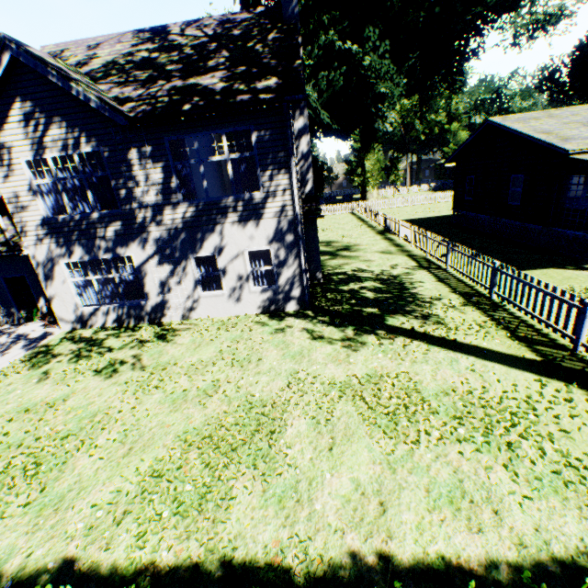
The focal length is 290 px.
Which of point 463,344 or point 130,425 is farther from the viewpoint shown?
point 463,344

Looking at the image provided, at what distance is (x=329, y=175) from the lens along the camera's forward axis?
7825 cm

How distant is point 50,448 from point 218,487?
4.01 metres

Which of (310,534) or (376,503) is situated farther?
(376,503)

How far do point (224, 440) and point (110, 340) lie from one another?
288 inches

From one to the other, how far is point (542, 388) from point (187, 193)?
37.1 ft

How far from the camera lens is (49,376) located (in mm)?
8836

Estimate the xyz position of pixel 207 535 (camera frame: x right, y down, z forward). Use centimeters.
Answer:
(-124, 346, 421)

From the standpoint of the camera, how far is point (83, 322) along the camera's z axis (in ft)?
39.0

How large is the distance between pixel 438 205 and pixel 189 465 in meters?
38.7

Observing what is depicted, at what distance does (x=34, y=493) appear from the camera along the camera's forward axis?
517cm

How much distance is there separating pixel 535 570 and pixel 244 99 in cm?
1125

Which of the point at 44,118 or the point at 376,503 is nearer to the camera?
the point at 376,503

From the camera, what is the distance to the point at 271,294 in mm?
11102

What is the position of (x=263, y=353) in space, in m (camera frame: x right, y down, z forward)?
(-0.91, 1.74, 8.65)

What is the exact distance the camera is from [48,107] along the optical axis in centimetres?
920

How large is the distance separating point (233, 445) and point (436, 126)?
80057 millimetres

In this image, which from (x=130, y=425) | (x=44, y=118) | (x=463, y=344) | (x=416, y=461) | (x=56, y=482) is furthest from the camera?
(x=44, y=118)

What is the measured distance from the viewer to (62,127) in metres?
9.38

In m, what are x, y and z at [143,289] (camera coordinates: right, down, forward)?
(-5.75, -0.16, 11.26)

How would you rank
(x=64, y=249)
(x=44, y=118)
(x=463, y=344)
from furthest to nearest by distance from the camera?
(x=64, y=249) > (x=44, y=118) > (x=463, y=344)

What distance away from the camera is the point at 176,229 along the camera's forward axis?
10.4 meters

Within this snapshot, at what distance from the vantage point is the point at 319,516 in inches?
168
